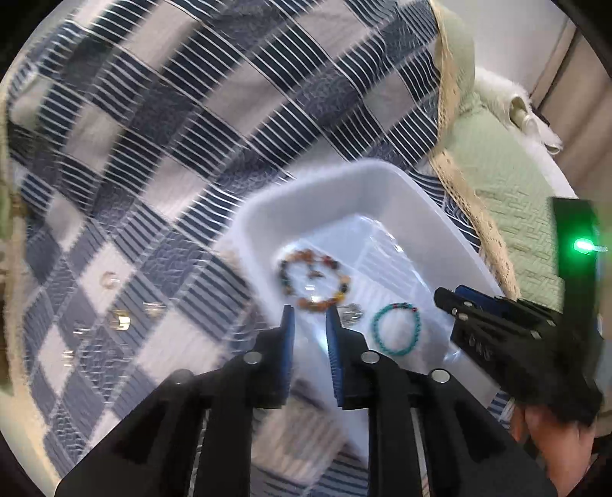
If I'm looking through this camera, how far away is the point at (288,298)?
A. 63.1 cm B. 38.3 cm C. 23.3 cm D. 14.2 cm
C
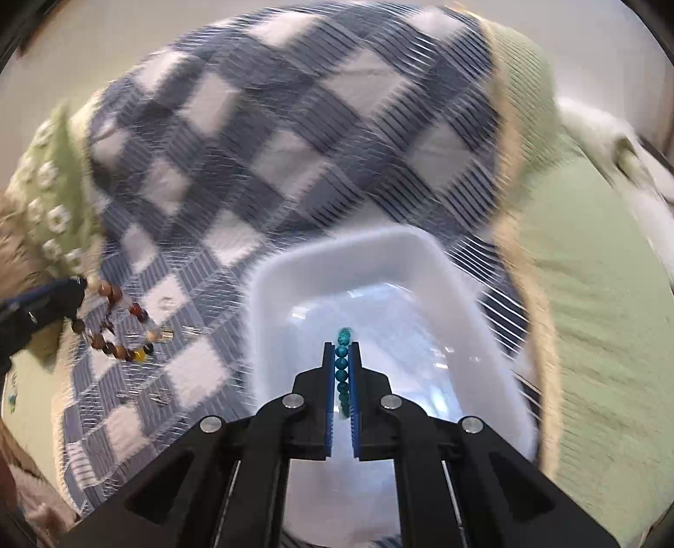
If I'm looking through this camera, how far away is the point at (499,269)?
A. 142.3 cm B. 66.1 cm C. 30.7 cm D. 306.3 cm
C
